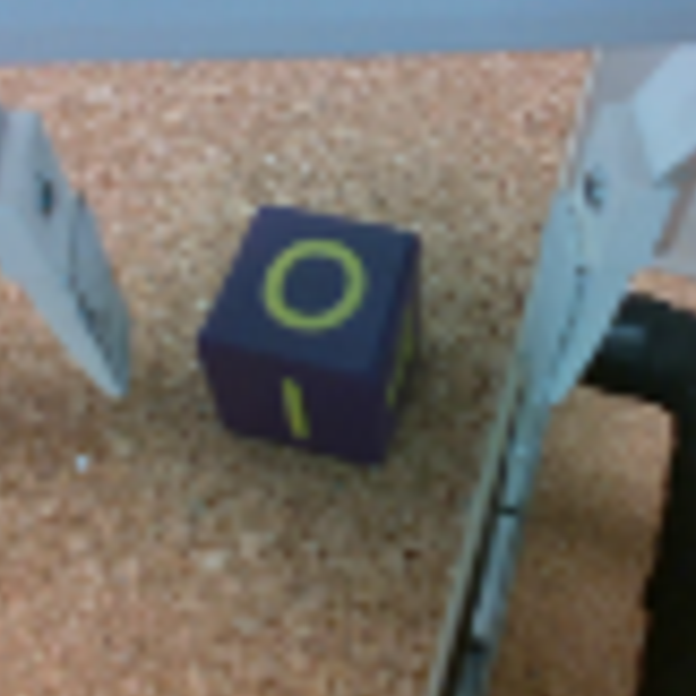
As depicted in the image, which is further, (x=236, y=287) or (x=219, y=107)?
(x=219, y=107)

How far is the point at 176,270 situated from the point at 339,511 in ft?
0.247

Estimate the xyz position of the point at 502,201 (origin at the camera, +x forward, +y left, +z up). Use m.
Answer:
(0.227, -0.039, 0.037)

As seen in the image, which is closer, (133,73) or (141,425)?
(141,425)

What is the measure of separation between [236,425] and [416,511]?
1.62 inches

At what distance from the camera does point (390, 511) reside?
18.0 cm

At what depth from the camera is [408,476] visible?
0.185m

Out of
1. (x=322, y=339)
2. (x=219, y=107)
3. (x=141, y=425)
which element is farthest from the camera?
(x=219, y=107)

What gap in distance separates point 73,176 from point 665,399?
0.183 m

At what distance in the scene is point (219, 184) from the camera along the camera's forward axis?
235 millimetres

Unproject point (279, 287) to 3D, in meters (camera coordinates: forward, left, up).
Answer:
(0.170, 0.013, 0.011)

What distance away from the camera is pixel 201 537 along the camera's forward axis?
0.179 m

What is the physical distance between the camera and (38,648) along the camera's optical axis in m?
0.168

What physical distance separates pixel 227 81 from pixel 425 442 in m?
0.128

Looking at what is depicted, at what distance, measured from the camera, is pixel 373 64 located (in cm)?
25.8

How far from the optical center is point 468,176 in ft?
0.763

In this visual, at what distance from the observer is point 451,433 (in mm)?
190

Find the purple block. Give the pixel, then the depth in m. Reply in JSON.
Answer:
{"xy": [313, 339], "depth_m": 0.163}
